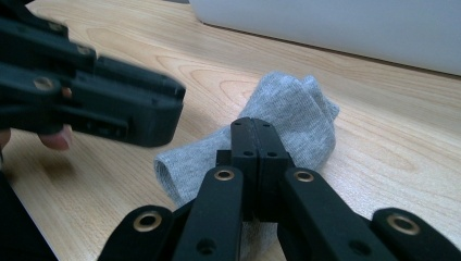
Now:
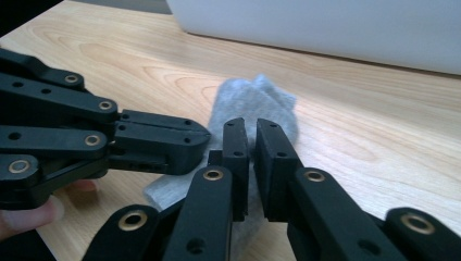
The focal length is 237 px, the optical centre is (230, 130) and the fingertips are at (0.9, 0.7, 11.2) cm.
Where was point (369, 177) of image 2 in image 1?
[407, 188]
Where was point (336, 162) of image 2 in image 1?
[370, 170]
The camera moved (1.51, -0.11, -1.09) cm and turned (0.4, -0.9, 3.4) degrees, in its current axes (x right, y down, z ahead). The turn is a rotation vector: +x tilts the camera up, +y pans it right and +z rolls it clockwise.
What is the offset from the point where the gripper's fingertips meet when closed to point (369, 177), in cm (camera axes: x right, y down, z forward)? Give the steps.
In image 1: (407, 188)
Lens distortion: small
Without the rotation = (407, 188) rotated by (-0.4, 0.9, -3.4) degrees = (416, 180)
Disparity in x = 416 − 369 = 47 px
Pixels from centre = 416 − 230 = 186 px
Depth = (focal length × move right − pixels from centre × move ahead) / disparity = (237 × 1.51 − 186 × (-1.09)) / 47 = (357.87 − (-202.74)) / 47 = 560.61 / 47 = 11.9 cm
Right of the camera = (x − centre x) × depth / focal length = (369 − 230) × 11.9 / 237 = 7.0 cm
Down from the camera = (y − centre y) × depth / focal length = (177 − 130) × 11.9 / 237 = 2.4 cm
From the fingertips = (right, down, depth) − fingertips = (7.0, 2.4, 11.9) − (0.9, 0.7, 11.2) = (6.1, 1.7, 0.7) cm
Would closing now pinch that exact spot? no
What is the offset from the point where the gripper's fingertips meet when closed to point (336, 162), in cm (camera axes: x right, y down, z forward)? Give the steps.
In image 1: (370, 170)
Lens distortion: small
Without the rotation = (370, 170) rotated by (-0.4, 0.9, -3.4) degrees = (377, 164)
Disparity in x = 377 − 336 = 41 px
Pixels from centre = 377 − 230 = 147 px
Depth = (focal length × move right − pixels from centre × move ahead) / disparity = (237 × 1.51 − 147 × (-1.09)) / 41 = (357.87 − (-160.23)) / 41 = 518.1 / 41 = 12.6 cm
Right of the camera = (x − centre x) × depth / focal length = (336 − 230) × 12.6 / 237 = 5.6 cm
Down from the camera = (y − centre y) × depth / focal length = (162 − 130) × 12.6 / 237 = 1.7 cm
From the fingertips = (right, down, depth) − fingertips = (5.6, 1.7, 12.6) − (0.9, 0.7, 11.2) = (4.7, 1.0, 1.4) cm
Would closing now pinch that exact spot? maybe
